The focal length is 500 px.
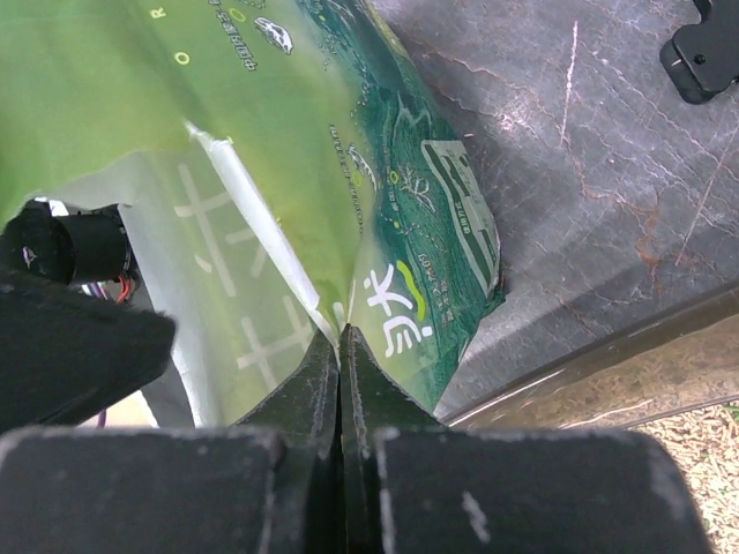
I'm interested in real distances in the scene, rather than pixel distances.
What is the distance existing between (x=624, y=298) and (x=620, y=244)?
0.031 meters

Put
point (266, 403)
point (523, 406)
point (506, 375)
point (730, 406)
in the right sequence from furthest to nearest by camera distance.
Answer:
point (506, 375) → point (730, 406) → point (523, 406) → point (266, 403)

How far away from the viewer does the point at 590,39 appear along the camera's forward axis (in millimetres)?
277

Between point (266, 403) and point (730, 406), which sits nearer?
point (266, 403)

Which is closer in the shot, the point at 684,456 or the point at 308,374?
the point at 308,374

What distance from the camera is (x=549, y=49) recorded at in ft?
0.939

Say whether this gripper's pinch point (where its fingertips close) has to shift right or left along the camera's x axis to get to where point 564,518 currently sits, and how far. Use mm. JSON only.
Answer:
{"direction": "right", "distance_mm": 21}

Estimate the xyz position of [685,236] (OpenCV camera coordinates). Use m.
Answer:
(0.169, -0.022, 0.273)

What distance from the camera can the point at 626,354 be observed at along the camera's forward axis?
0.750 ft

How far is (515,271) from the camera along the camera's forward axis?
314mm

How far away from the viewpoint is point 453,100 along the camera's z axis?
314 millimetres

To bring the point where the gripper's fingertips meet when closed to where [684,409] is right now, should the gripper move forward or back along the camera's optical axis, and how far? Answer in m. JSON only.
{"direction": "forward", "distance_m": 0.054}

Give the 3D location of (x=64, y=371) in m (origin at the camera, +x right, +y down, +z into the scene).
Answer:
(-0.057, 0.018, 0.089)

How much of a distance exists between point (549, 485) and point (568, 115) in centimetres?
29.4

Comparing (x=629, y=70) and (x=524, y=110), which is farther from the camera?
(x=524, y=110)

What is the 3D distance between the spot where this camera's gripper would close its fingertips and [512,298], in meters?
0.195

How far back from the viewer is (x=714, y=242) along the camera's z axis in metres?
0.268

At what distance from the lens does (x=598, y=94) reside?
27.9 cm

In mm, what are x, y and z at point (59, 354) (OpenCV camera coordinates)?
(-58, 14, 89)

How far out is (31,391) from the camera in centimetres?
8.6

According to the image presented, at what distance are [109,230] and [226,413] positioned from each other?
35.5cm

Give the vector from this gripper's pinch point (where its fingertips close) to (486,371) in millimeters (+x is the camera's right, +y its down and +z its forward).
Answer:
(86, 44, 183)

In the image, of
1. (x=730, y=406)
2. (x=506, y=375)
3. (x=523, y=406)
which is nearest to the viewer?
(x=523, y=406)

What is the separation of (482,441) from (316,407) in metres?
0.055

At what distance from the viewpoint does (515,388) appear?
0.263 m

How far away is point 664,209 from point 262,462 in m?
0.297

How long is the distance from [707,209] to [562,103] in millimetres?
95
